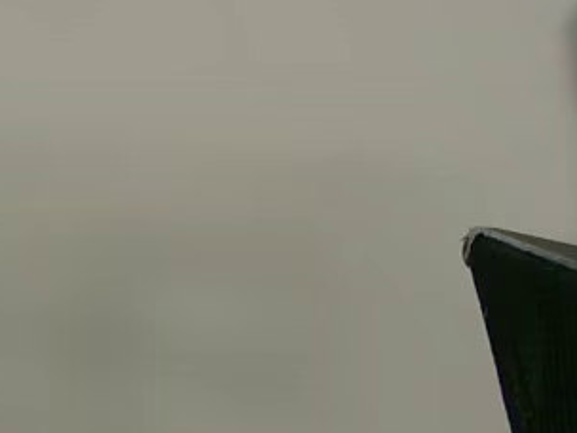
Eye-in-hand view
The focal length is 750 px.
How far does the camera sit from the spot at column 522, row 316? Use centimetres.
Around 9.1 cm.
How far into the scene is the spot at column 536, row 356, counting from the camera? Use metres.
Around 0.087 m.
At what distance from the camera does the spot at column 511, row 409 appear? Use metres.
Around 0.092 m.
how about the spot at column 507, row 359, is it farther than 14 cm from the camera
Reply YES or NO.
NO.
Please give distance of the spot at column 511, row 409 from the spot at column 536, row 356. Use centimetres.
Around 0.9 cm.
